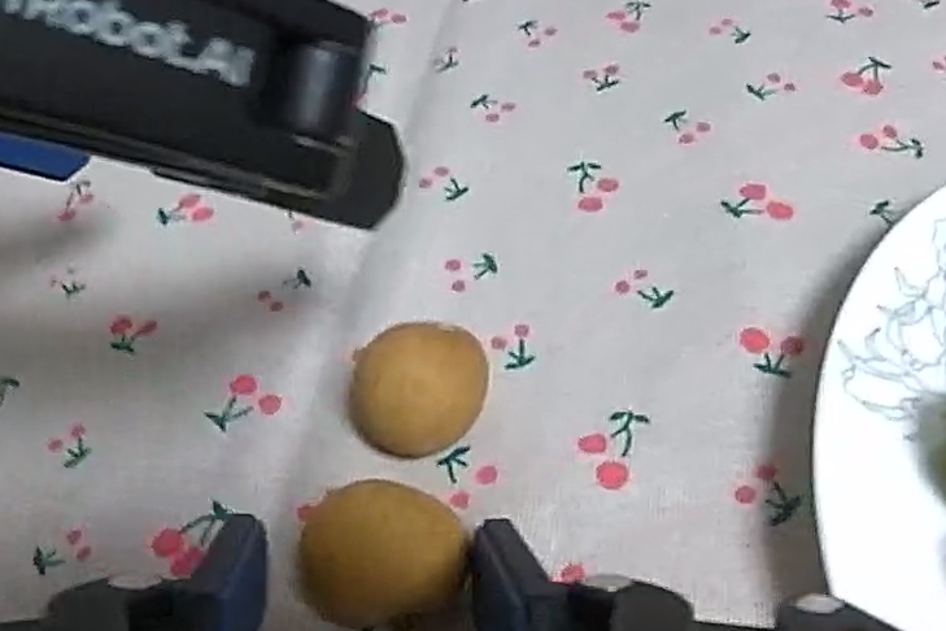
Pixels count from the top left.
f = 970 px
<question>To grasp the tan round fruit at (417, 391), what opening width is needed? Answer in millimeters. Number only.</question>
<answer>27</answer>
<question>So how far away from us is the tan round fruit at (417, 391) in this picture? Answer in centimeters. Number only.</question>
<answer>18.2</answer>
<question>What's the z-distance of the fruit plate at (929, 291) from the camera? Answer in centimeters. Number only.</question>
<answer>17.7</answer>
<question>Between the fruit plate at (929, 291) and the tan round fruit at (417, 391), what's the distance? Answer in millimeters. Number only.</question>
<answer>109</answer>
